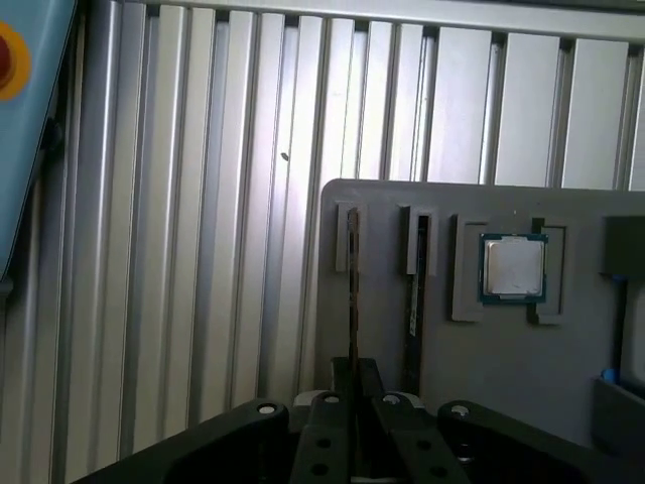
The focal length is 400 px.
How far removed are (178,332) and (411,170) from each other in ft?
0.535

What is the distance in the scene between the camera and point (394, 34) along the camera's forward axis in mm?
225

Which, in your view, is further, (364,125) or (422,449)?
(364,125)

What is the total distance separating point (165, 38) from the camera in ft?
0.730

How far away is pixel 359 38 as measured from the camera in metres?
0.226

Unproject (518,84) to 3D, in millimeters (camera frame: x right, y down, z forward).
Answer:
(111, -92, 224)

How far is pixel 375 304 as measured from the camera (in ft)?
0.737

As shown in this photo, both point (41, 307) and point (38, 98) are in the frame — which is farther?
point (41, 307)

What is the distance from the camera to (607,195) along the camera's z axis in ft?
0.727

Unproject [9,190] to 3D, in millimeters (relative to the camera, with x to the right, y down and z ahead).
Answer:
(-149, -27, 187)

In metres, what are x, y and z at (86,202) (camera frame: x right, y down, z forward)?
(-0.136, -0.025, 0.226)

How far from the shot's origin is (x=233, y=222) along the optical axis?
0.746 feet

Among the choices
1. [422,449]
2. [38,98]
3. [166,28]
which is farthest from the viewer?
[166,28]

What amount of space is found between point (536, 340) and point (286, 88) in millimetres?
202

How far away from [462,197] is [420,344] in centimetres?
8.4

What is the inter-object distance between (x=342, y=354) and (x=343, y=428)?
13.1 cm

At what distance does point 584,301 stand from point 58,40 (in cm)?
30.4

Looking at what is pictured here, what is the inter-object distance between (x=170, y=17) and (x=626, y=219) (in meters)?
0.271

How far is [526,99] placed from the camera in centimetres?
22.5

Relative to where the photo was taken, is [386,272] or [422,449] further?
[386,272]

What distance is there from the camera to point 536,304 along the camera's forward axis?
0.216m

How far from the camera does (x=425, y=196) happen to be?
0.724 ft

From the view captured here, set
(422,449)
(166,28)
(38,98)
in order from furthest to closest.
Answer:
(166,28), (38,98), (422,449)
